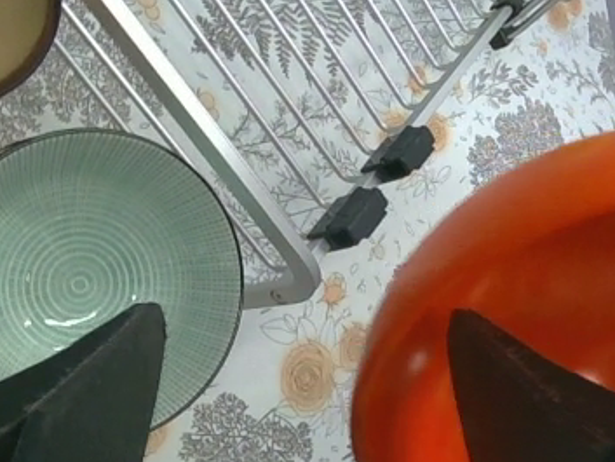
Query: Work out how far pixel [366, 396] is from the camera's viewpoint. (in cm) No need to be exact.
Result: approx. 13 cm
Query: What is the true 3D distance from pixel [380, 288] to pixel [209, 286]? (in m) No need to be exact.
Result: approx. 0.19 m
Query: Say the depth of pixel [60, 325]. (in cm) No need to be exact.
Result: approx. 26 cm
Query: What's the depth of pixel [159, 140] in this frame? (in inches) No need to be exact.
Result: approx. 14 in
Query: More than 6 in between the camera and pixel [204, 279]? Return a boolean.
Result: true
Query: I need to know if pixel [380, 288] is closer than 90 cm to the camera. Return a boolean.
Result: true
